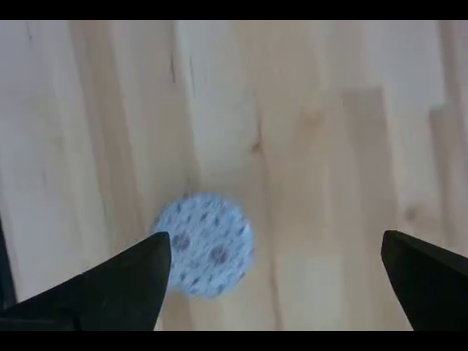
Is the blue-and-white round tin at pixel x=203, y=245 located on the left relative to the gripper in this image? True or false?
True
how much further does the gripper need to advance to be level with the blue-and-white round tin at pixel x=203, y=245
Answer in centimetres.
About 7.0 cm
